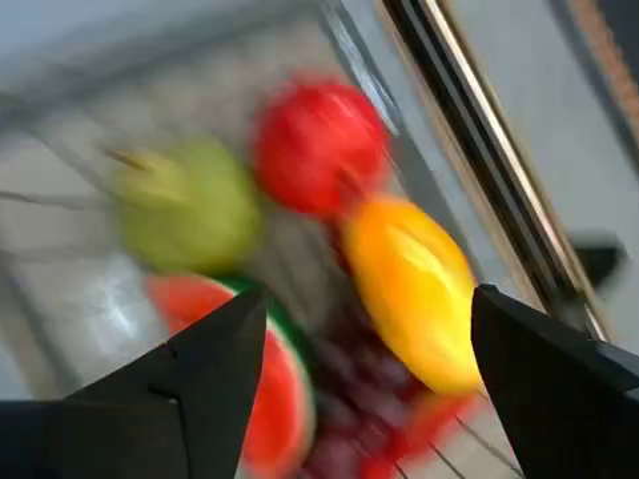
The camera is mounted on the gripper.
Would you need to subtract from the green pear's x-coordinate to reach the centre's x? no
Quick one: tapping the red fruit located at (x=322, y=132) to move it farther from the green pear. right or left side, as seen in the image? left
